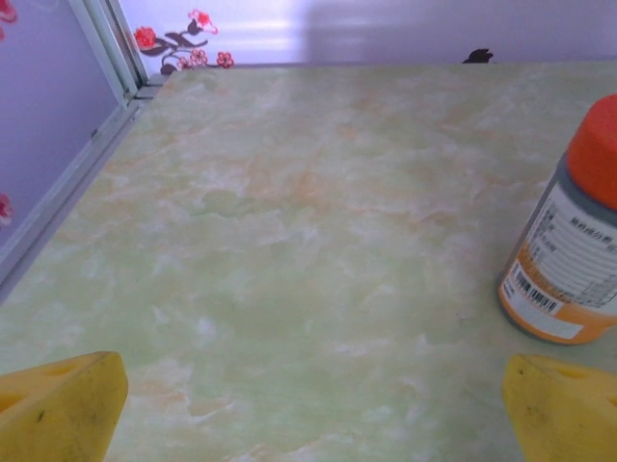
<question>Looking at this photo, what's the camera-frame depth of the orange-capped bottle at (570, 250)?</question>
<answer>About 0.146 meters.</answer>
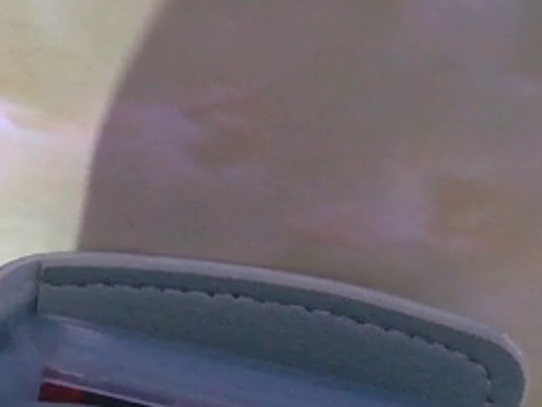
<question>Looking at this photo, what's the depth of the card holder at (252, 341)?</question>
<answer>About 0.095 meters.</answer>
